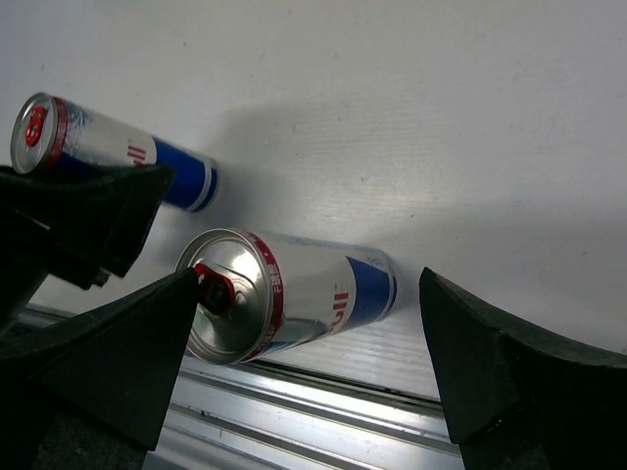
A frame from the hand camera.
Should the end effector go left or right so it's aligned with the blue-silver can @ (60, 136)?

Left for the blue-silver can @ (60, 136).

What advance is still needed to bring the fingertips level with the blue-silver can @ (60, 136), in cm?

Around 10.7 centimetres forward.

